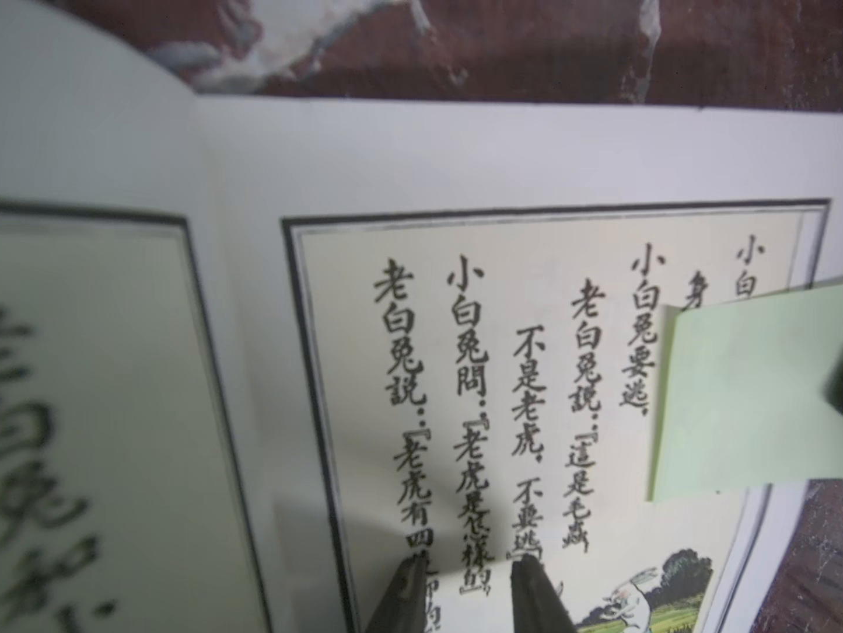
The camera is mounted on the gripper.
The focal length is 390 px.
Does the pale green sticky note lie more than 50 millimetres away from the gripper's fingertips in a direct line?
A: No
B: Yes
B: Yes
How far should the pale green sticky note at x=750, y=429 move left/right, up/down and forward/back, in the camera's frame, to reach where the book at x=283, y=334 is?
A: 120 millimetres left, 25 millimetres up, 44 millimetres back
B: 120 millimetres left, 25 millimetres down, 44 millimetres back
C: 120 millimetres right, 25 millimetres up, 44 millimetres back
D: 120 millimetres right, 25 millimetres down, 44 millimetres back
A: 120 millimetres left, 25 millimetres up, 44 millimetres back
